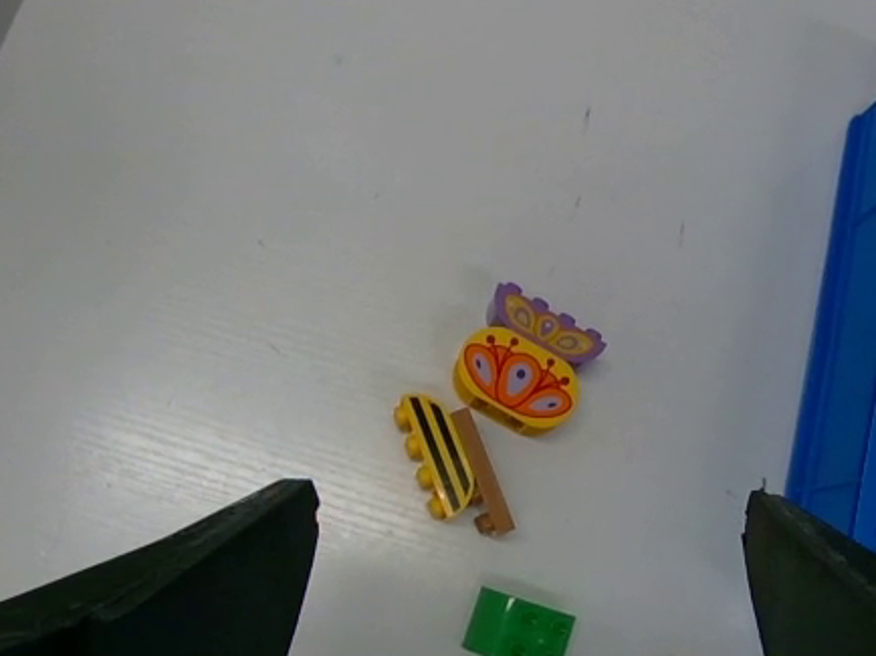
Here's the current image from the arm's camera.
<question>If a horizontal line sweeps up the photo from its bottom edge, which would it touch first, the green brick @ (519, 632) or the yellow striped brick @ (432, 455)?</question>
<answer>the green brick</answer>
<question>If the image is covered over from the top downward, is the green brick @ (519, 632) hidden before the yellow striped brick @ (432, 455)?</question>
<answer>no</answer>
